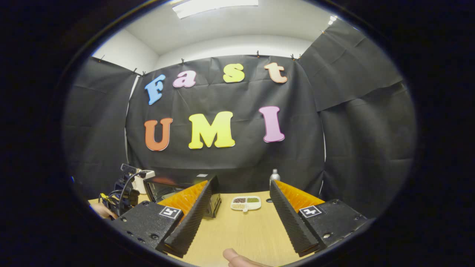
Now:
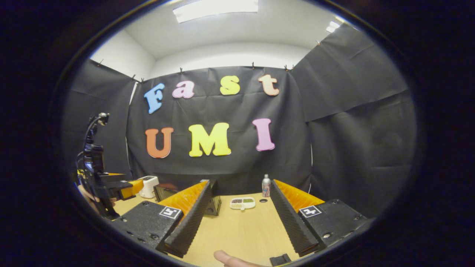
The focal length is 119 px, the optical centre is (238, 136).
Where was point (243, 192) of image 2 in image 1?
[248, 190]
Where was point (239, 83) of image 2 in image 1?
[243, 71]
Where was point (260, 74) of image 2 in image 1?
[265, 62]
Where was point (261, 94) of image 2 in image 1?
[268, 82]
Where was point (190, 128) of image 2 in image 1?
[190, 118]
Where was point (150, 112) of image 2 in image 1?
[150, 103]
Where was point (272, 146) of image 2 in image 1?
[281, 137]
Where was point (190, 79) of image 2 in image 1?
[191, 68]
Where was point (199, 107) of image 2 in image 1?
[200, 96]
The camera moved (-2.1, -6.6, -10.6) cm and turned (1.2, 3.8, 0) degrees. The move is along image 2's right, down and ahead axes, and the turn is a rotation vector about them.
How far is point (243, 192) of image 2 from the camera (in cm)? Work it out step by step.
Match in image 1: (248, 190)
Lens distortion: too large to triangulate
Depth by eye ≈ 87.8 cm
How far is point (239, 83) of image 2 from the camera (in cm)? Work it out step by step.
Match in image 1: (243, 71)
Lens distortion: too large to triangulate
Depth by eye ≈ 103.5 cm
